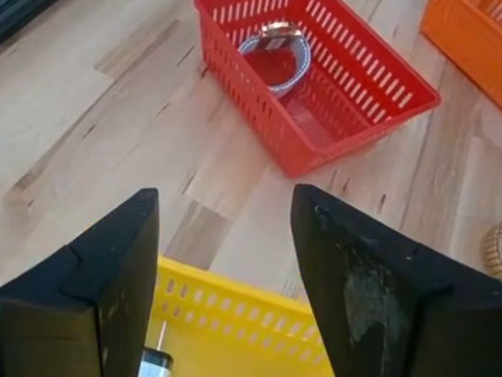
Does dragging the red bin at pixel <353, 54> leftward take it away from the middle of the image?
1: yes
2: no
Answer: 2
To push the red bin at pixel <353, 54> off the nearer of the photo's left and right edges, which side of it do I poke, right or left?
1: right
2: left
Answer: 2
